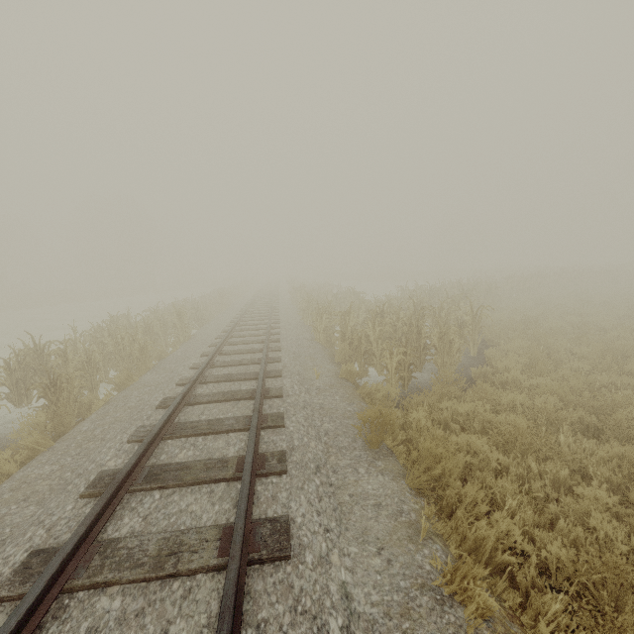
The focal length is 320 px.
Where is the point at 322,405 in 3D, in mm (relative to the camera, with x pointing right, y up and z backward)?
(110, -1796, -6422)

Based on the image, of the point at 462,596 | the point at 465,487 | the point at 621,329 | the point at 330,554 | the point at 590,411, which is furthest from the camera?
the point at 621,329

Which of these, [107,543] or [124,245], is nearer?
[107,543]

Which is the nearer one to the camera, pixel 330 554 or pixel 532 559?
pixel 330 554

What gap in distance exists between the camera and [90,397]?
7.63 metres

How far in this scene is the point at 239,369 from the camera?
8422 millimetres

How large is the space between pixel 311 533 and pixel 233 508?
3.13ft

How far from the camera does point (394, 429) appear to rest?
18.0ft

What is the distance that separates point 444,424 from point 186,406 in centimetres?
506

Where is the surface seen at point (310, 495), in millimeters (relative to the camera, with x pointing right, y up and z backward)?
(-76, -2112, -3744)

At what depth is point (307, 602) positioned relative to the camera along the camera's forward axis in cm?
254

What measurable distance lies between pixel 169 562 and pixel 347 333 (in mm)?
7905

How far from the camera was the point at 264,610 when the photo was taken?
249 centimetres

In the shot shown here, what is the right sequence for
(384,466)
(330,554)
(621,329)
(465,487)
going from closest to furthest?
(330,554) < (465,487) < (384,466) < (621,329)

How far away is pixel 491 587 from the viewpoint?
9.73ft

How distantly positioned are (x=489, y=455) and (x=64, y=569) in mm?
5176

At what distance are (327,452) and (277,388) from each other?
2328 millimetres

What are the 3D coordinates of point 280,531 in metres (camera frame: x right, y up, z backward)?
(-0.36, -2.14, -3.17)

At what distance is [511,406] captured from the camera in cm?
643

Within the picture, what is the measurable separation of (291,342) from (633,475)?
9048mm

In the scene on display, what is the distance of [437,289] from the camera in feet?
60.0

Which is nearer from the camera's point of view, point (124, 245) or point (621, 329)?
point (621, 329)

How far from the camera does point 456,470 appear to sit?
4.22 m
